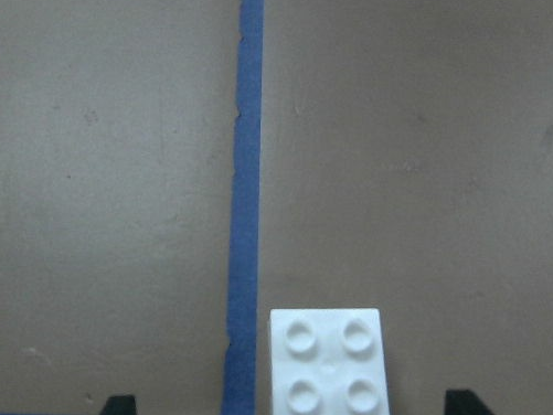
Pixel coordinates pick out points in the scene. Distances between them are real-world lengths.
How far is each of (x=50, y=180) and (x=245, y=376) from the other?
0.323 feet

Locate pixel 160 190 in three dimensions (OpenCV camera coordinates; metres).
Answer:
(-0.042, -0.006, 0.183)

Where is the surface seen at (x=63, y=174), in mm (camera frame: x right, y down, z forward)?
(-77, -12, 183)

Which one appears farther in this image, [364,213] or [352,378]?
[364,213]

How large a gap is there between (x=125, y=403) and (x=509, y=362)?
119mm

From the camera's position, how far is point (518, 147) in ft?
0.649

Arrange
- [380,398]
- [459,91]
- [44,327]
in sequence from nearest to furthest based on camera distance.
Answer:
[380,398] → [44,327] → [459,91]

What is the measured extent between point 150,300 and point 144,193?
39 millimetres

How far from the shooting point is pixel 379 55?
0.693 ft

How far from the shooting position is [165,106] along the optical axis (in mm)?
197

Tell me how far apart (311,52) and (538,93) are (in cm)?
9.0

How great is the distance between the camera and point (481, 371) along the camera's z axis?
165 mm

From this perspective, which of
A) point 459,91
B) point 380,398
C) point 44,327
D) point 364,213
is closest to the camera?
point 380,398

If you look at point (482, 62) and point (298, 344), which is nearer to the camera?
point (298, 344)

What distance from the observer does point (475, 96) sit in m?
0.206

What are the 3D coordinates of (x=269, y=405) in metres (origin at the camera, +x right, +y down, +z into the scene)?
(-0.002, 0.061, 0.157)

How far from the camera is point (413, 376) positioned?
6.42 inches

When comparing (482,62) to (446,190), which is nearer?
(446,190)

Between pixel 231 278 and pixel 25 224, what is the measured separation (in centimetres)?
7.5

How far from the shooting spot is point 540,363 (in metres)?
0.167

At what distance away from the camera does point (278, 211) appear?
0.183m

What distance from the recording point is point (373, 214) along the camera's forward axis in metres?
0.184
